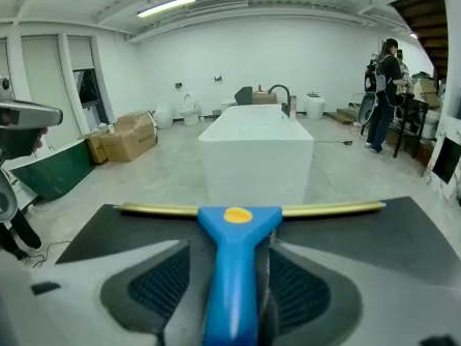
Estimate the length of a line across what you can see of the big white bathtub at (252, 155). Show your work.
Real span ≈ 72.4 cm
Opposite edges: (202, 155), (311, 155)
Span in pixels = 311 - 202 = 109 px
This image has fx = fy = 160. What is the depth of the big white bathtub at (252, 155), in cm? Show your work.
Depth = focal length * real span / span in pixels = 160 * 72.4 / 109 = 106.3 cm
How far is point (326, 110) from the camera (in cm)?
374.7
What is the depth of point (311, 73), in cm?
332.6
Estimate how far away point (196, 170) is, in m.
1.88
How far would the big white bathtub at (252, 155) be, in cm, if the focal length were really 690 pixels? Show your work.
Depth = focal length * real span / span in pixels = 690 * 72.4 / 109 = 458.3 cm
